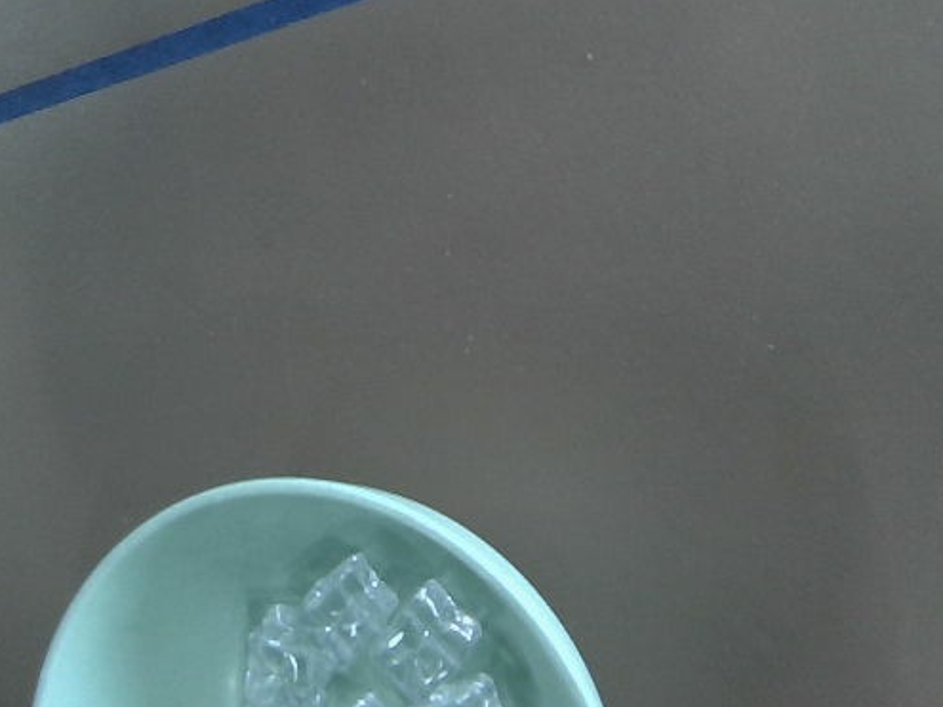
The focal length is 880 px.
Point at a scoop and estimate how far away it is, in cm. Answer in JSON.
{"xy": [147, 641], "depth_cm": 21.7}
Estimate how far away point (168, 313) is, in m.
0.27
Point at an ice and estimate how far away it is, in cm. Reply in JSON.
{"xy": [423, 650], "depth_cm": 22.4}
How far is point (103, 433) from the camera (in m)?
0.27
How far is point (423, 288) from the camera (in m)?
0.24
